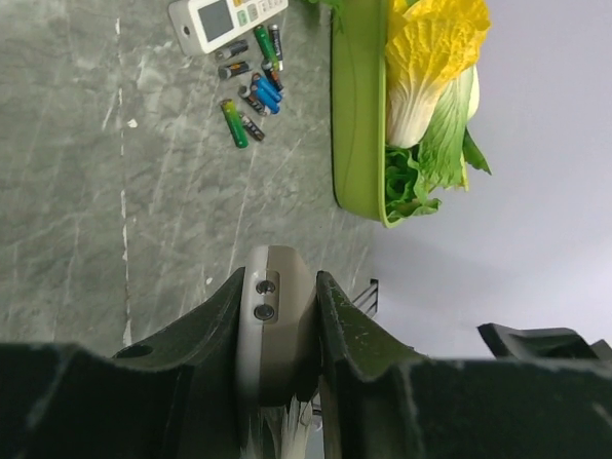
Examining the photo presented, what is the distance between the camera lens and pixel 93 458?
39 mm

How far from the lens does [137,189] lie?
10.29 inches

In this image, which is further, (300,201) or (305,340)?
(300,201)

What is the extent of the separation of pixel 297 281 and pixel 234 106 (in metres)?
0.25

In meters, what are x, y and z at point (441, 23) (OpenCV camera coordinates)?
(0.139, -0.213, 0.412)

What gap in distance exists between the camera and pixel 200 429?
67 millimetres

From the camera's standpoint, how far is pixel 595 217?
0.68m

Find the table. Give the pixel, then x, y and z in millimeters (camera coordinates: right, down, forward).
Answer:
[182, 136], at (-91, -69, 295)

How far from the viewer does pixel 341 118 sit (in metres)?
0.54

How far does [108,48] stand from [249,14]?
0.437ft

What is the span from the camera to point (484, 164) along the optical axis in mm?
678

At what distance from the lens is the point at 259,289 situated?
4.62 inches

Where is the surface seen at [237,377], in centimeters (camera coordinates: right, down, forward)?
(-1.6, 3.5, 9.6)

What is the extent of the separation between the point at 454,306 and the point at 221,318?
781 millimetres

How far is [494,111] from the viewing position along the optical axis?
2.371 ft

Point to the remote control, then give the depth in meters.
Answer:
[275, 321], 0.109 meters

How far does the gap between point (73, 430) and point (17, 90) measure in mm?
213

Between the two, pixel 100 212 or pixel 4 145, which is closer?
pixel 4 145

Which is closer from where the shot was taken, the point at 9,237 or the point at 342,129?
the point at 9,237
